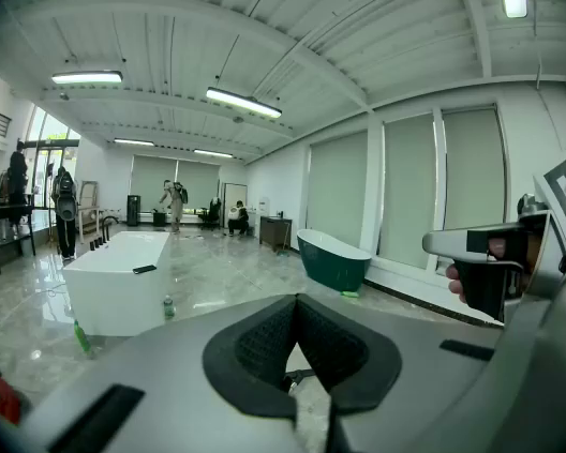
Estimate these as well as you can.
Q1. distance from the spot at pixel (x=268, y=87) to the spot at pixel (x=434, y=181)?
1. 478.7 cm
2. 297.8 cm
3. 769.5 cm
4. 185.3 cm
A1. 2

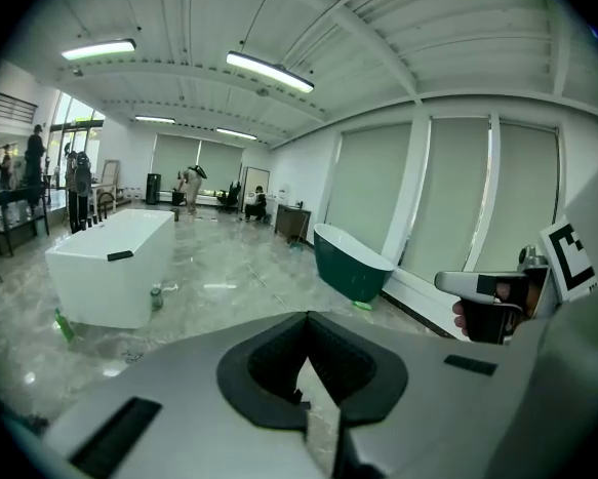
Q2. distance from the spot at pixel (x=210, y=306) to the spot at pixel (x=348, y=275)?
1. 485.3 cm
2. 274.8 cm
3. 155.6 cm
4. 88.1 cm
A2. 3

